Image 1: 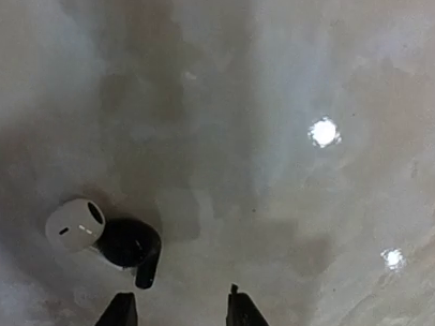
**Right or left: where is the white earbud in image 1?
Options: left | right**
left

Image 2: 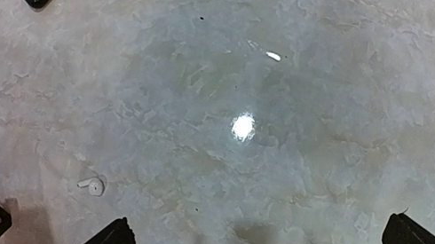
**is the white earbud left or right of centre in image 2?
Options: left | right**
left

